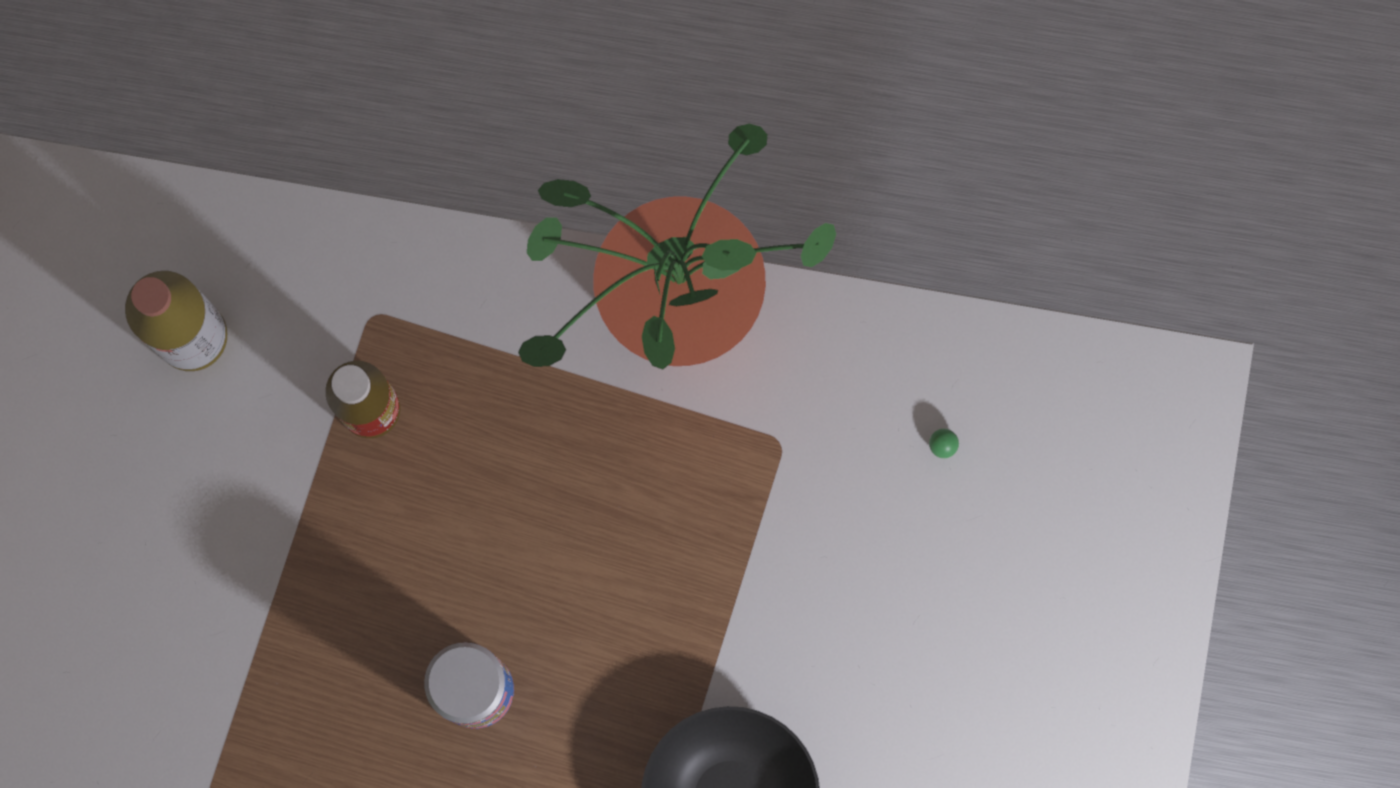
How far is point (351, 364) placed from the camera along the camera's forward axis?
8.771 feet

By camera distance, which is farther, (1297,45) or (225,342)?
(1297,45)

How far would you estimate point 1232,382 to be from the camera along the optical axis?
9.130ft

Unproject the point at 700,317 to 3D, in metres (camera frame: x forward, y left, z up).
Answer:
(2.663, 0.000, 0.064)

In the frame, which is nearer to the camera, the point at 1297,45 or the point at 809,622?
the point at 809,622

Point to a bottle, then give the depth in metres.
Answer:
(362, 399), 2.644 metres

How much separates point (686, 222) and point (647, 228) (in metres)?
0.033

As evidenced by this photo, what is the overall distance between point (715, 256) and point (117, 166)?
66.5cm

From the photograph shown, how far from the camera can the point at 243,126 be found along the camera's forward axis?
3592mm

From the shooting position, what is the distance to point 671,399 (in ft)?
9.136

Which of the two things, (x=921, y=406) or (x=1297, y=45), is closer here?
(x=921, y=406)

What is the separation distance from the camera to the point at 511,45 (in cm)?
360.2

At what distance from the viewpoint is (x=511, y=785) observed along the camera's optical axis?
8.983 ft

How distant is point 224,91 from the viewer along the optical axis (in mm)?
3598

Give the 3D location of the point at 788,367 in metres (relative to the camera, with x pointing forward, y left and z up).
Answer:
(2.788, -0.077, 0.023)

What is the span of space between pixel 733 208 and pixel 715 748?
0.983m

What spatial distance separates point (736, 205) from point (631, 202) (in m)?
0.117

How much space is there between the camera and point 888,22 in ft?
11.820
